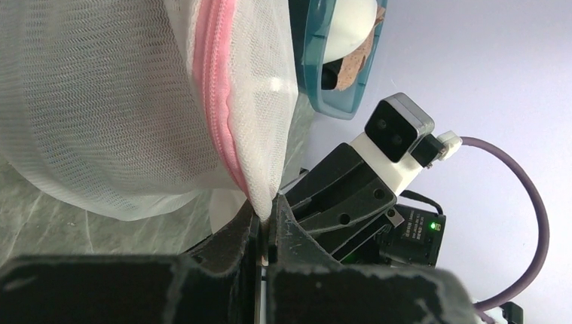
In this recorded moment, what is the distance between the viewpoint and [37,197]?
191 mm

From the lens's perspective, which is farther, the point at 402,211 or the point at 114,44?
the point at 402,211

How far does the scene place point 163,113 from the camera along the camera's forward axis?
12.0 centimetres

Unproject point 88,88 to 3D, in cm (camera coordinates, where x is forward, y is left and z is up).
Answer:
(11.8, 7.3, 2.7)

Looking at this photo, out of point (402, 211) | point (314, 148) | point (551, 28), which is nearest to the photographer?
point (402, 211)

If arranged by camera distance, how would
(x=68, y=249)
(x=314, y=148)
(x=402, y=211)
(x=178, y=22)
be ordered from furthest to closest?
(x=314, y=148)
(x=402, y=211)
(x=68, y=249)
(x=178, y=22)

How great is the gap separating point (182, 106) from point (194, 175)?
29 millimetres

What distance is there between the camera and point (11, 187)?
0.580 ft

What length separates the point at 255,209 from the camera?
11.2 cm

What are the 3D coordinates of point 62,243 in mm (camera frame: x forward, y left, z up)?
(217, 151, -55)

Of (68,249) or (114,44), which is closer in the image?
(114,44)

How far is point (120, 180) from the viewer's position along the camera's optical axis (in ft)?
0.441

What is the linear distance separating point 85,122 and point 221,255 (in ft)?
0.274

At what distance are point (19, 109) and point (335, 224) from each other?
0.185 metres

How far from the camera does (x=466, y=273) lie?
679 millimetres

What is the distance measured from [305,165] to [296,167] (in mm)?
88

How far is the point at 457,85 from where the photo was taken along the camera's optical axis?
0.625 meters

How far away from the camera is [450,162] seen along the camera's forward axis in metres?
0.653

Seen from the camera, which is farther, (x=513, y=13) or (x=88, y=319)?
(x=513, y=13)

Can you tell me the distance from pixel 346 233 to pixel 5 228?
211mm

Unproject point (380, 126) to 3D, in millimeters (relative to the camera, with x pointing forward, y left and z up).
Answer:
(259, -75, 28)

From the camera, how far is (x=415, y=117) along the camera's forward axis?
24.4cm

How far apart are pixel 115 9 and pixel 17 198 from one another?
0.139 meters
